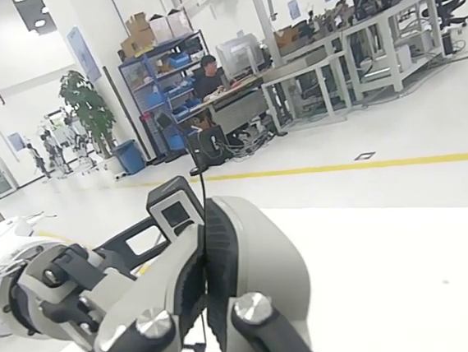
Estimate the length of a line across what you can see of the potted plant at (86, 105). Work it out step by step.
Real size ≈ 132.0 cm
Opposite edges: (65, 74), (114, 144)
Apparent size = √((114 − 65)² + (144 − 74)²) = 85 px
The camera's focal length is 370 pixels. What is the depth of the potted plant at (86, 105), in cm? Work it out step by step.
Depth = focal length × real size / apparent size = 370 × 132.0 / 85 = 574.6 cm
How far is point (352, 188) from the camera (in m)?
2.332
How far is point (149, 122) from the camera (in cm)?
559.9
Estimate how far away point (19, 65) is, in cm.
725.2
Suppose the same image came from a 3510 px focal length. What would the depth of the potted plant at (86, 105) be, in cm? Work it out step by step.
Depth = focal length × real size / apparent size = 3510 × 132.0 / 85 = 5450.8 cm
